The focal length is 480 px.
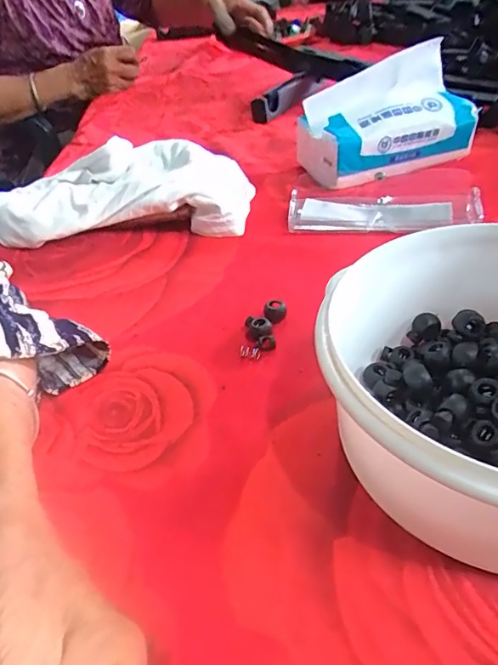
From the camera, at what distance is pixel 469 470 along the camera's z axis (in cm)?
14.5

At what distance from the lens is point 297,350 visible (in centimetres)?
30.4

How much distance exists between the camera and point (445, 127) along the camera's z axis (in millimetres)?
444

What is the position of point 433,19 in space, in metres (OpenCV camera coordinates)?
(0.335, -0.568, 0.866)

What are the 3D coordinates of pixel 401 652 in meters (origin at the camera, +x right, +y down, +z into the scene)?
(0.056, 0.117, 0.174)

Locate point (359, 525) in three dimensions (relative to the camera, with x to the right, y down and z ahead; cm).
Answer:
(4.9, 8.5, 21.1)

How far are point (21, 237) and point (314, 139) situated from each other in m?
0.292

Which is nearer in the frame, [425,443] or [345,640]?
[425,443]

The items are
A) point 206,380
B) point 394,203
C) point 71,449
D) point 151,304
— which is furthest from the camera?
point 394,203

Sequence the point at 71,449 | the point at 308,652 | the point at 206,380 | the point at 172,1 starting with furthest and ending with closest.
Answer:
the point at 172,1 > the point at 206,380 > the point at 71,449 > the point at 308,652

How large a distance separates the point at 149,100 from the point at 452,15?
552 mm

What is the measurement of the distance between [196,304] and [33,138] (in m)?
0.676

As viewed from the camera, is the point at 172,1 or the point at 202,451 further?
the point at 172,1

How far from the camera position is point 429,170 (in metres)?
0.475

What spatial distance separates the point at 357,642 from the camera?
178mm

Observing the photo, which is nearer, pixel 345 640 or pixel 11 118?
pixel 345 640

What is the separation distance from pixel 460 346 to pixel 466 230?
0.198 ft

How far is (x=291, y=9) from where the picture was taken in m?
1.526

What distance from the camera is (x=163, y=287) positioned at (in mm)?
376

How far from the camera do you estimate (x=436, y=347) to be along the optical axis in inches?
10.13

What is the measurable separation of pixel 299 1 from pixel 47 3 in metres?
0.970

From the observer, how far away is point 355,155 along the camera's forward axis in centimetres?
44.3

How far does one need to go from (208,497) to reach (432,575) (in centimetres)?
10.4
